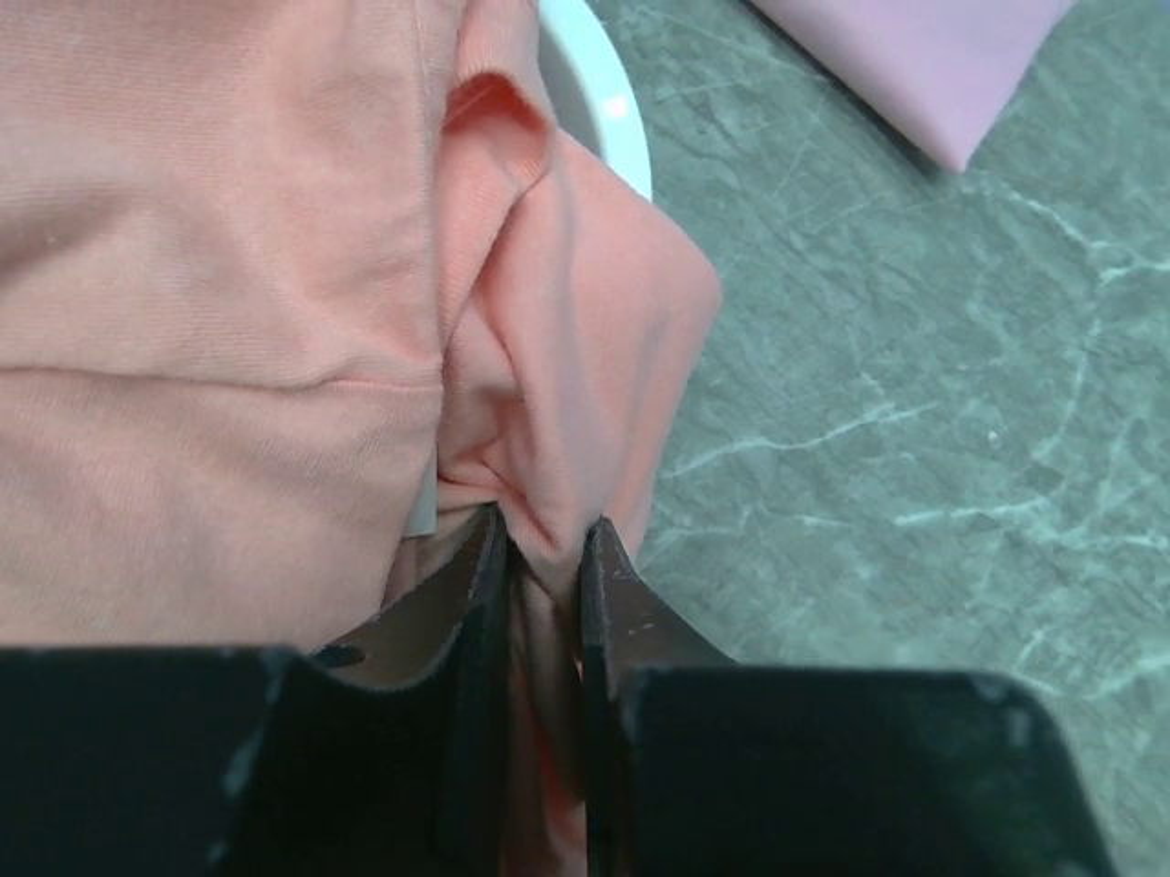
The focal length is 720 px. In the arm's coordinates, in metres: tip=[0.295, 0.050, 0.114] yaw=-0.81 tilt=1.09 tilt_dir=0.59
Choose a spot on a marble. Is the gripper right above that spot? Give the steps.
Marble: at (916, 464)
Going straight down, the gripper lands at: (554, 528)
Error right in the picture ≈ 0.184 m
Error up in the picture ≈ 0.038 m
Picture right, in the arm's axes = (cos(yaw), sin(yaw)) = (cos(-0.81), sin(-0.81)) = (0.689, -0.724)
Picture up, in the arm's axes = (-sin(yaw), cos(yaw)) = (0.724, 0.689)
Move = error right × picture right + error up × picture up = 0.184 × (0.689, -0.724) + 0.038 × (0.724, 0.689) = (0.154, -0.107) m
Goal = tip + move = (0.295, 0.050) + (0.154, -0.107) = (0.449, -0.057) m
Distance to move = √(0.154² + (-0.107)²) = 0.188 m
Lined up (within 0.02 m)? 0.188 ≥ 0.02, so no
